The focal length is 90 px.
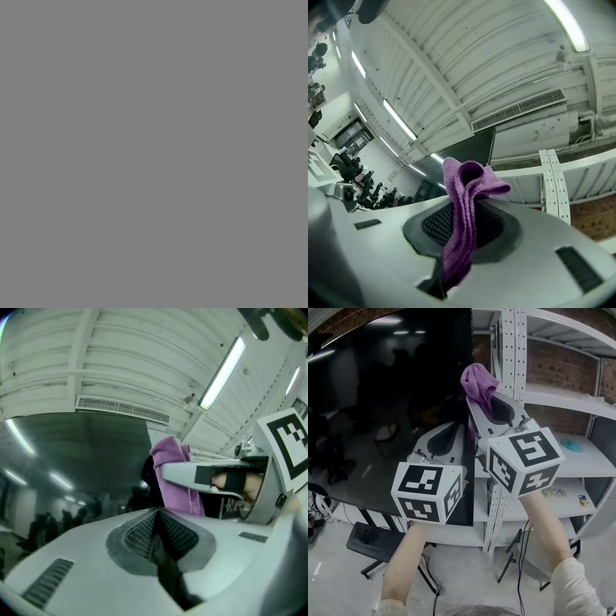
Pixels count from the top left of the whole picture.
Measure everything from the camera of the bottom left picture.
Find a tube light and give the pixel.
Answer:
(223, 373)

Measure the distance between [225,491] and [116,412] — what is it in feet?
4.041

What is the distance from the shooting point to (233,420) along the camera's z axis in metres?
1.757

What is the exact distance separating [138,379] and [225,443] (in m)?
2.823

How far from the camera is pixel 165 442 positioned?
12.0cm

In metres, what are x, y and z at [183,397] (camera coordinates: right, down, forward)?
(0.468, -1.037, 1.245)

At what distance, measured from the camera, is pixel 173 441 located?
0.118 metres

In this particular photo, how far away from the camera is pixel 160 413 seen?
3.927 ft

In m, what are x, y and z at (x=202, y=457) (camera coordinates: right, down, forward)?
(1.140, -0.091, 1.951)

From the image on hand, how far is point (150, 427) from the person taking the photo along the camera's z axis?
1296 millimetres

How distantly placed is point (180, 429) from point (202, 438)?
0.645 metres

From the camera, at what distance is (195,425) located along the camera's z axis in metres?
1.465

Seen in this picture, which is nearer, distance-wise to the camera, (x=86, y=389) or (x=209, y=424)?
(x=86, y=389)

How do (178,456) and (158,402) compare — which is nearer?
(178,456)

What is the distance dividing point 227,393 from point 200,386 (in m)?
0.694

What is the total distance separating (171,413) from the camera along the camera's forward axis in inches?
56.09

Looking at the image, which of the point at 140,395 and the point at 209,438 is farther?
the point at 209,438

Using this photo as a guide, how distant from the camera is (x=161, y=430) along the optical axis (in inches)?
54.05
